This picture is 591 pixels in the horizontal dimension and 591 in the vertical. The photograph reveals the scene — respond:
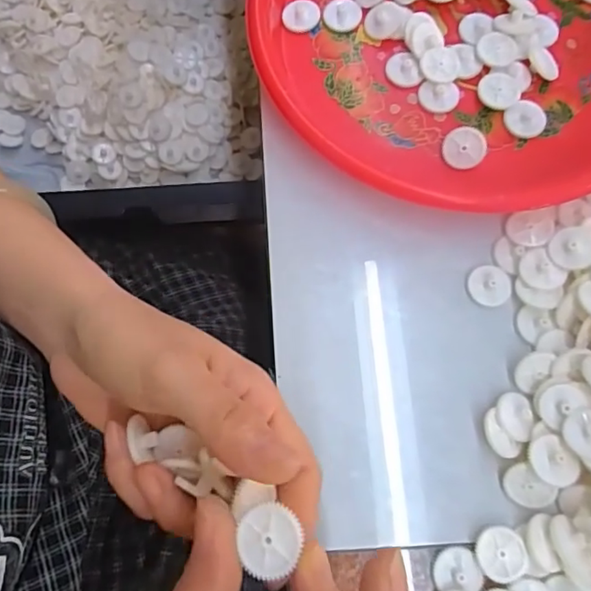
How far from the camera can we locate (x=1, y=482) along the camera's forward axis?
226mm

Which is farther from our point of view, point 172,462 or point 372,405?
point 372,405

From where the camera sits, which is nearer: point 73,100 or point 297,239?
point 297,239

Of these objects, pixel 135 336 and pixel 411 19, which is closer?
pixel 135 336

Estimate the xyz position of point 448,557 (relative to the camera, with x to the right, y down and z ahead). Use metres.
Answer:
(0.068, 0.116, 0.250)

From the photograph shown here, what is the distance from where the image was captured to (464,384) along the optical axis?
26.7cm

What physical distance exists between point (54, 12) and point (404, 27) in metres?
0.397

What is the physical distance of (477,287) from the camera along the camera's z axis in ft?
0.903

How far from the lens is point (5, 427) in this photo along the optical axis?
23.4 centimetres

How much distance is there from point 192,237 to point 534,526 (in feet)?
1.119

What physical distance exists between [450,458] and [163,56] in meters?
0.411

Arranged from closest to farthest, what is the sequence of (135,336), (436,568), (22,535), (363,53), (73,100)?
(135,336), (22,535), (436,568), (363,53), (73,100)

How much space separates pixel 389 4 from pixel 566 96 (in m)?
0.111

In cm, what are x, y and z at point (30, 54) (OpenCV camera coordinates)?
(-26.3, -23.9, 51.4)

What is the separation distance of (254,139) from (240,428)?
0.367 metres

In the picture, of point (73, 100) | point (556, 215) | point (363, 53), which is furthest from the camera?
point (73, 100)

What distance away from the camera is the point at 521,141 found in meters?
0.290

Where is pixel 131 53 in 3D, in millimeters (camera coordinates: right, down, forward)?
(-151, -224, 480)

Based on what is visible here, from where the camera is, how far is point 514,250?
0.906ft

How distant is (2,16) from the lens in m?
0.533

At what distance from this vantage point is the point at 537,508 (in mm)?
252

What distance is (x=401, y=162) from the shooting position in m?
0.289

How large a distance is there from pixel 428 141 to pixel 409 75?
4.1 cm
